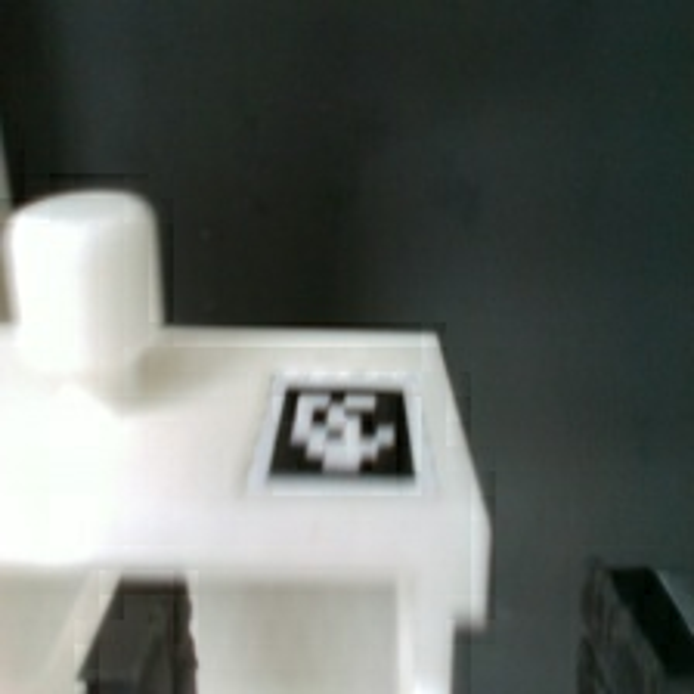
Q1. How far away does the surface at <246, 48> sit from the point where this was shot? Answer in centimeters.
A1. 13.7 cm

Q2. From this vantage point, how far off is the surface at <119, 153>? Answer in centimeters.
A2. 14.4 cm

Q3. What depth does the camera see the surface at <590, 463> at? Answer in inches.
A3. 6.4 in

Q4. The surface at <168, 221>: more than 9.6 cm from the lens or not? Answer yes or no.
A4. yes

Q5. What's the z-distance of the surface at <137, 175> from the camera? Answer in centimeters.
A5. 14.5 cm

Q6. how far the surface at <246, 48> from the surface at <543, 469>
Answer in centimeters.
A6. 12.0 cm

